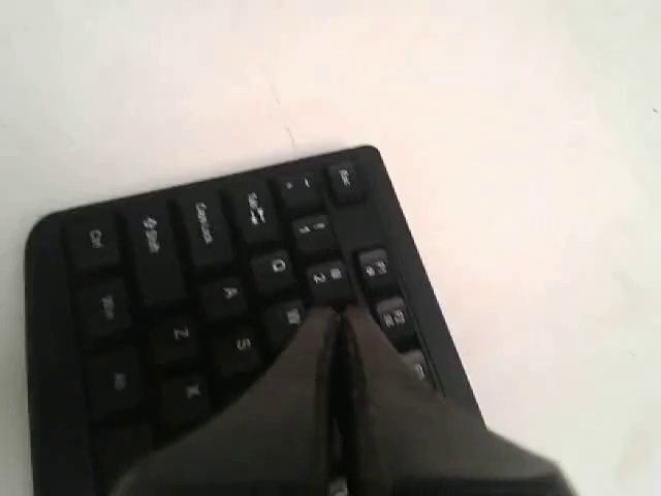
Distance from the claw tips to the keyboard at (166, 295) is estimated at 3.3 inches.
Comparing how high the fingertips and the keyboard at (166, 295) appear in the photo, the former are lower.
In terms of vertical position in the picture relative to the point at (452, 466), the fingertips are further up.
